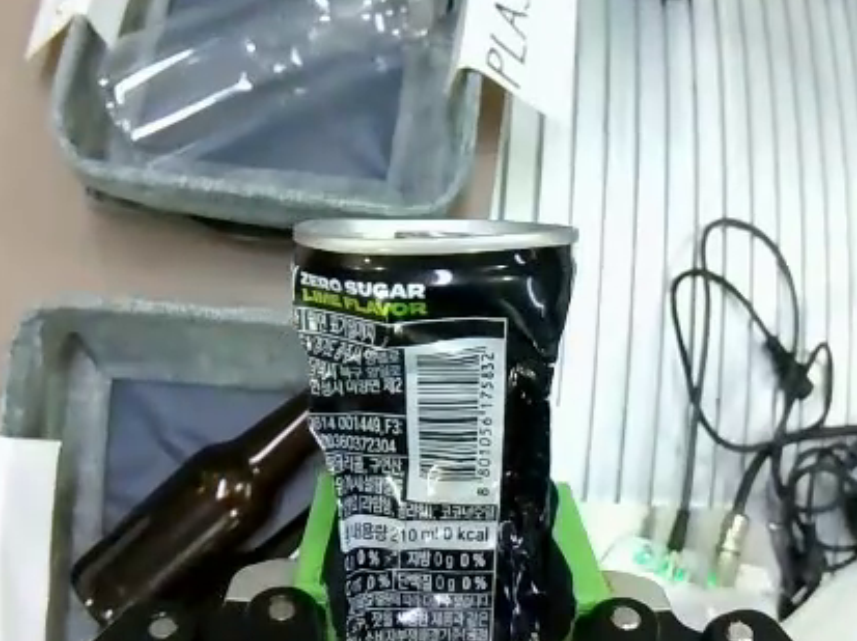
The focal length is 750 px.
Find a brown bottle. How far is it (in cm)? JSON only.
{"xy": [210, 507], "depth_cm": 37.4}
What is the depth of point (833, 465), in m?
0.602
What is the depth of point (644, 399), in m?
0.604
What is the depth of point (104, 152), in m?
0.405
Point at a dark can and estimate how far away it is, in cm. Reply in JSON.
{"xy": [426, 320], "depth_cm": 11.5}
